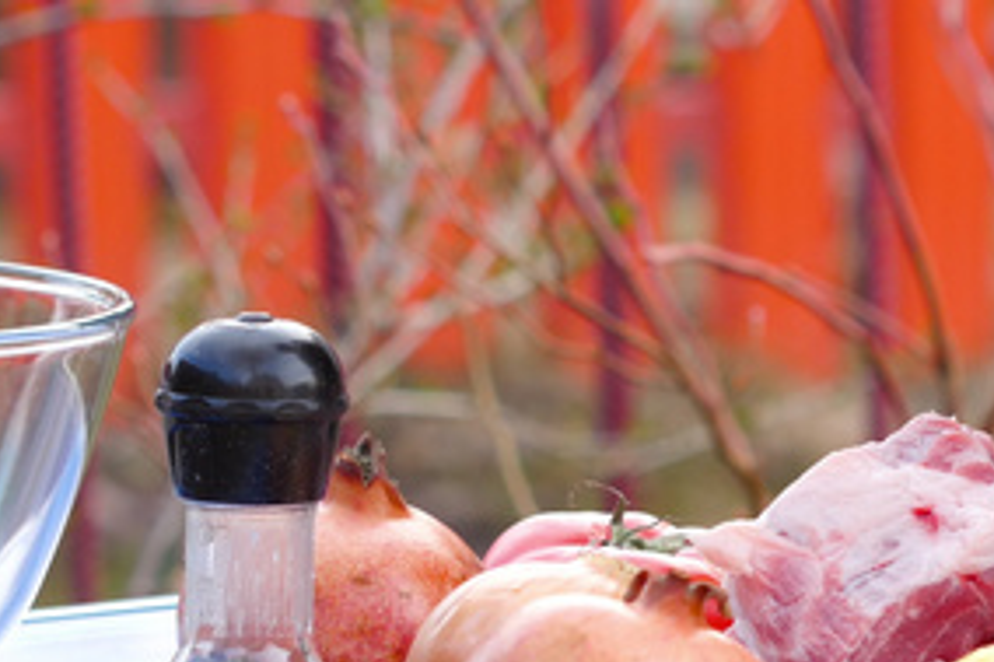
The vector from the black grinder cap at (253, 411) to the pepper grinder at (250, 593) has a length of 0.058 metres.
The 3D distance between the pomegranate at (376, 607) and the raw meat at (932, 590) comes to 0.159 metres.
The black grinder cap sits 1.084 metres from the camera.
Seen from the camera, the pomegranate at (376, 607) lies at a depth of 1.184 metres.
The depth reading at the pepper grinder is 1.116 metres.
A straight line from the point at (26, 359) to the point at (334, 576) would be 0.111 metres long.
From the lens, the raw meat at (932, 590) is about 1.159 metres away.
